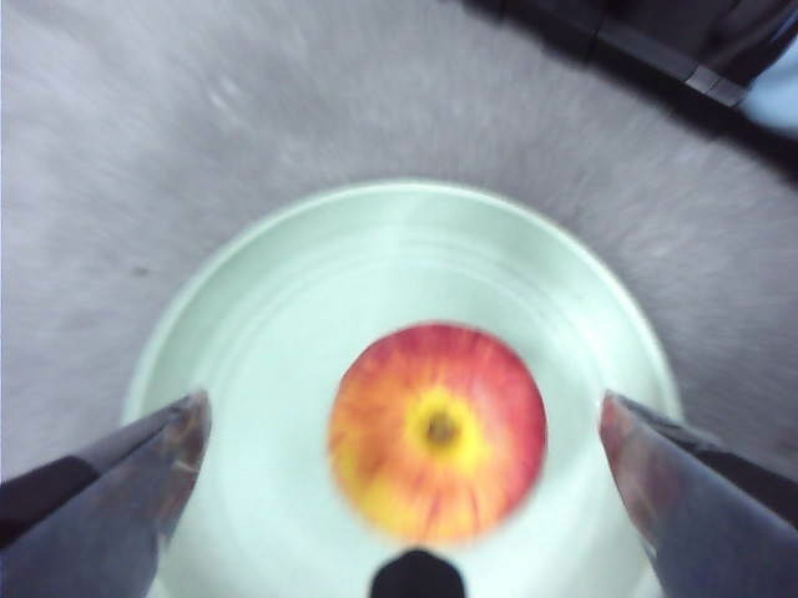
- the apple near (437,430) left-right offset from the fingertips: right by 0.8 centimeters
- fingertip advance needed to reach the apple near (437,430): 1.6 centimeters
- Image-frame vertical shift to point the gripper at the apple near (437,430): down
